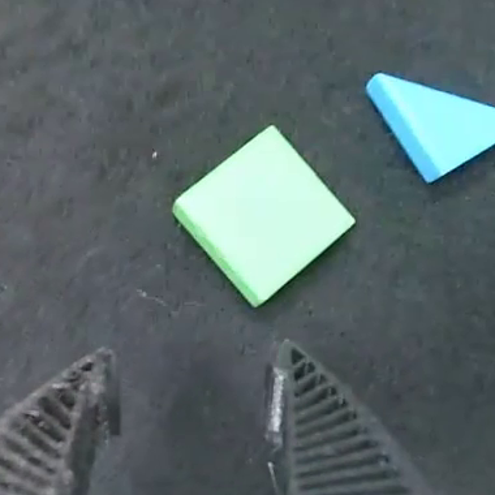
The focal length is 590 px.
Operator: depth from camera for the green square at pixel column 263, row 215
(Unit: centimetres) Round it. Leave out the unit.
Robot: 16
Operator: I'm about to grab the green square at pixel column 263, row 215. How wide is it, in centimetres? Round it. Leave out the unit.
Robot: 4
